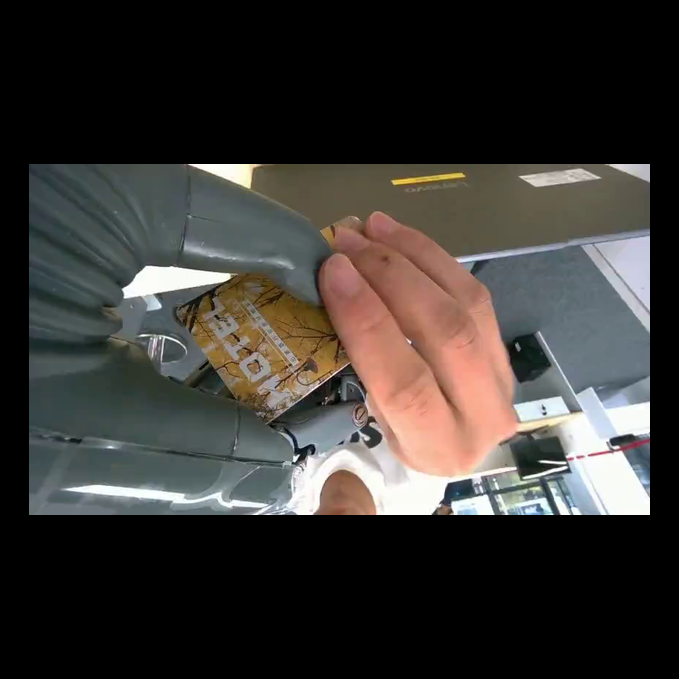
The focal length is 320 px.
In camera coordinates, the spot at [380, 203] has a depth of 11.9 inches.
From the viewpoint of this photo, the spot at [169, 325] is 73.2 inches away.
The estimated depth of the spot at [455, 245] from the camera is 9.3 inches.
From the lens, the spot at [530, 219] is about 10.2 inches away.
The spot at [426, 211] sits 11.1 inches from the camera.
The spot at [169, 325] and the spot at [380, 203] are 73.7 inches apart.
